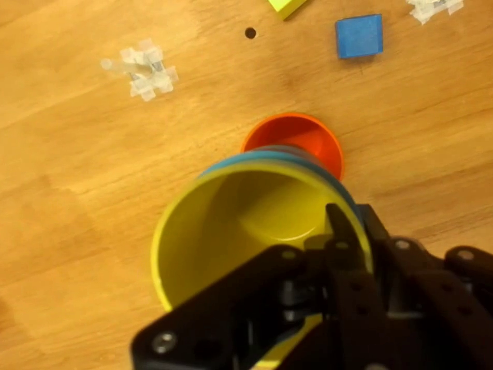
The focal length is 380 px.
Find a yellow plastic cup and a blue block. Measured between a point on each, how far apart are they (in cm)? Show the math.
Yellow plastic cup: at (250, 207), depth ≈ 23.3 cm
Blue block: at (359, 31), depth ≈ 29.9 cm
Difference in the image plane ≈ 15.7 cm
Depth difference = 29.9 - 23.3 = 6.6 cm
Straight-line distance = √(difference in the image plane² + depth difference²) = √(15.7² + 6.6²) = 17.0 cm
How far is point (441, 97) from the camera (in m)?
0.340
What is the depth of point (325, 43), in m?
0.332
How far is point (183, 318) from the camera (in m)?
0.092
